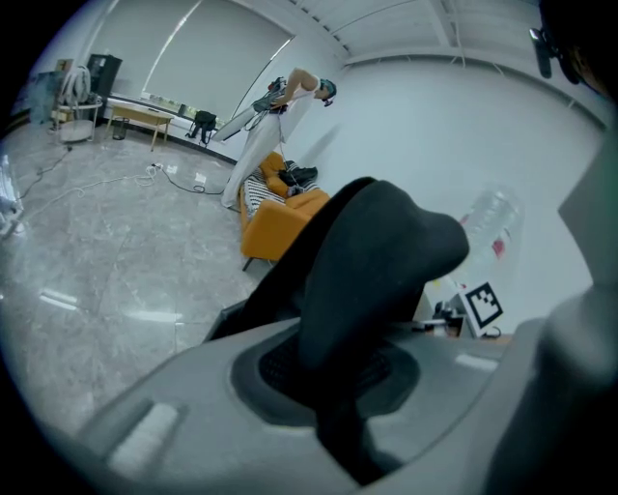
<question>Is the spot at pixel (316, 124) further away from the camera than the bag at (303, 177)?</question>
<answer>yes</answer>
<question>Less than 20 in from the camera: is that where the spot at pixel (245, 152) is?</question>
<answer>no</answer>
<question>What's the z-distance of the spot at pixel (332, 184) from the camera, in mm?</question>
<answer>1360 mm</answer>
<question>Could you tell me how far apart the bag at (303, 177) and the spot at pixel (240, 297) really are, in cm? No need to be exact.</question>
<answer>122 cm</answer>
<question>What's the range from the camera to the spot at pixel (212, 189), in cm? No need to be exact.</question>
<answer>133 cm</answer>
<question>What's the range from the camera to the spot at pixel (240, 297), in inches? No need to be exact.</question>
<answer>32 in</answer>
